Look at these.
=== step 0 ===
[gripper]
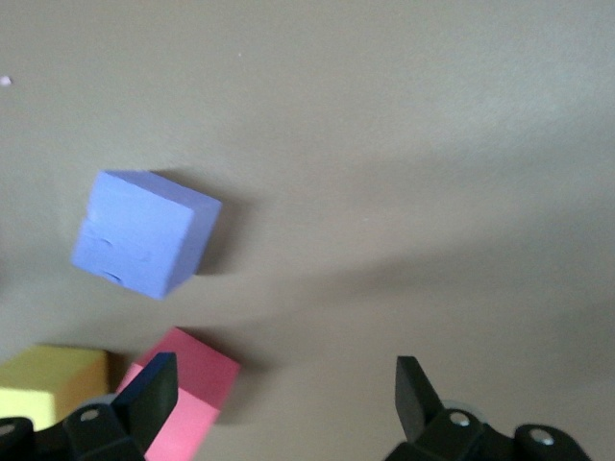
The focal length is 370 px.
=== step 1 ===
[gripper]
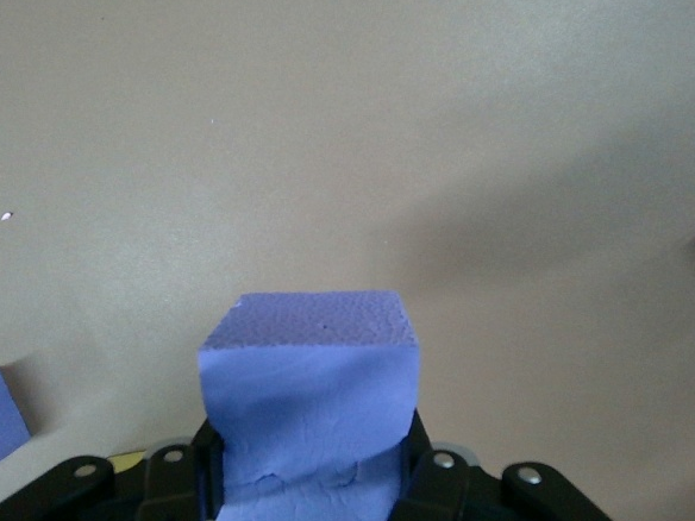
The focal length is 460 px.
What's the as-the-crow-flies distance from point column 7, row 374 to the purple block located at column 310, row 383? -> Approx. 34.2 centimeters.
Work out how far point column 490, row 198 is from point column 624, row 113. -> Approx. 9.9 centimeters.
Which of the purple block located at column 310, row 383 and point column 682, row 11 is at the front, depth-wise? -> The purple block located at column 310, row 383.
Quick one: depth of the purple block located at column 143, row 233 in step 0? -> Approx. 21.5 centimeters.
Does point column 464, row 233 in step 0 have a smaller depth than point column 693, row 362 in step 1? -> Yep.
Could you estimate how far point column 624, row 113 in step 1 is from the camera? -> Approx. 29.4 centimeters.
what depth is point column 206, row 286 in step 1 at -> Approx. 33.0 centimeters.
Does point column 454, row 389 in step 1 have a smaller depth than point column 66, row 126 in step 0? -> Nope.
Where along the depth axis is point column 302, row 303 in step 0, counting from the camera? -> Approx. 27.8 centimeters.
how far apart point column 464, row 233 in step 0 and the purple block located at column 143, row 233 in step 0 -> Approx. 21.3 centimeters.
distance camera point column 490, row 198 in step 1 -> Approx. 30.8 centimeters.
